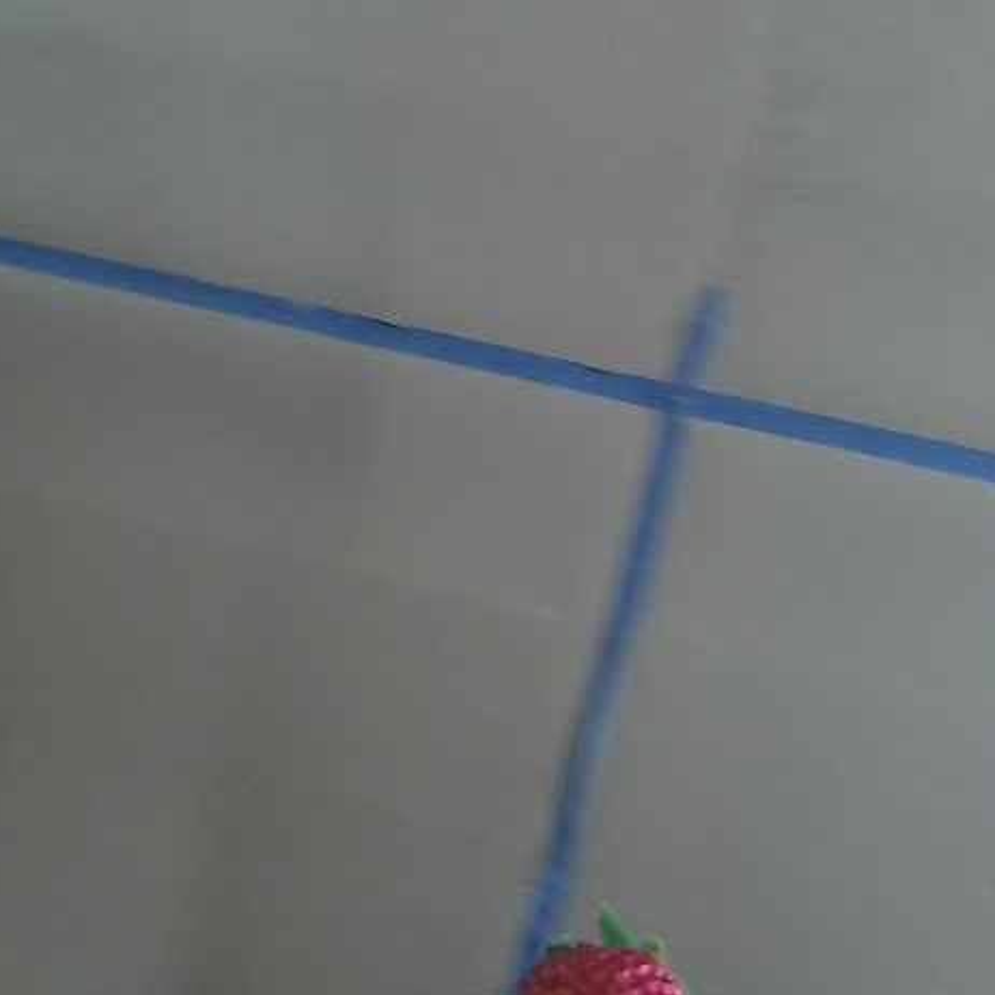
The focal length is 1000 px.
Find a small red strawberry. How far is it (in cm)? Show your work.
Position in the image: (593, 989)
Endpoints: (533, 969), (670, 969)
Size in the image = 670 − 533 = 137 px
True size ≈ 2.1 cm
Depth = focal length × true size ÷ size in the image = 1000 × 2.1 ÷ 137 = 15.3 cm
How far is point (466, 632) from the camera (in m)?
0.314
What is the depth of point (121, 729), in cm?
31.5
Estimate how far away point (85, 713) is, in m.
0.316
